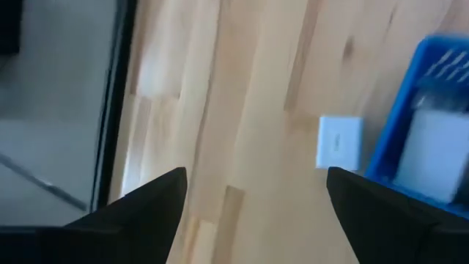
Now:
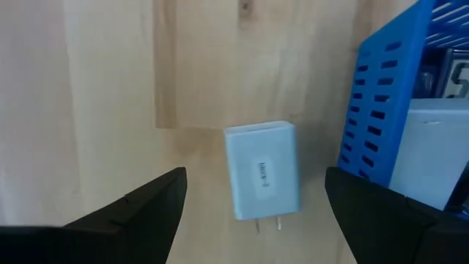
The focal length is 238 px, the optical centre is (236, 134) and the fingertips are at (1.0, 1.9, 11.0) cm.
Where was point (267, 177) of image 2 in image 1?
[338, 146]
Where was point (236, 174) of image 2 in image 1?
[320, 140]
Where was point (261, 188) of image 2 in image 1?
[333, 152]
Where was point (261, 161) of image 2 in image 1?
[337, 136]
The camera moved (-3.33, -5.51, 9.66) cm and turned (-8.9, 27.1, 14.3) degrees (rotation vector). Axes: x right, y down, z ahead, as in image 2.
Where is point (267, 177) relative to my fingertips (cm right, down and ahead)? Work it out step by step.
Match in image 1: (338, 146)
Lens distortion: small
With the camera's turn undone = (338, 146) rotated by (8.9, -27.1, -14.3) degrees = (216, 99)
Shift in y = 99 − 177 = -78 px
Pixels from centre = 99 − 134 = -35 px
Depth = (focal length × move down − pixels from centre × move ahead) ÷ shift = (238 × (-5.51) − (-35) × 9.66) ÷ (-78) = (-1311.38 − (-338.1)) ÷ (-78) = -973.28 ÷ (-78) = 12.5 cm
Right of the camera = (x − centre x) × depth ÷ focal length = (267 − 236) × 12.5 ÷ 238 = 1.6 cm
Down from the camera = (y − centre y) × depth ÷ focal length = (177 − 134) × 12.5 ÷ 238 = 2.3 cm
Offset = (right, down, depth) − fingertips = (1.6, 2.3, 12.5) − (1.0, 1.9, 11.0) = (0.6, 0.4, 1.5) cm
Between the fingers? maybe
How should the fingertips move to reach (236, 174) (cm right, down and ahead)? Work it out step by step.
Match in image 1: (320, 140)
Lens distortion: small
With the camera's turn undone = (320, 140) rotated by (8.9, -27.1, -14.3) degrees = (199, 97)
Shift in y = 97 − 174 = -77 px
Pixels from centre = 97 − 134 = -37 px
Depth = (focal length × move down − pixels from centre × move ahead) ÷ shift = (238 × (-5.51) − (-37) × 9.66) ÷ (-77) = (-1311.38 − (-357.42)) ÷ (-77) = -953.96 ÷ (-77) = 12.4 cm
Right of the camera = (x − centre x) × depth ÷ focal length = (236 − 236) × 12.4 ÷ 238 = 0.0 cm
Down from the camera = (y − centre y) × depth ÷ focal length = (174 − 134) × 12.4 ÷ 238 = 2.1 cm
Offset = (right, down, depth) − fingertips = (0.0, 2.1, 12.4) − (1.0, 1.9, 11.0) = (-1.0, 0.2, 1.4) cm
Between the fingers? maybe
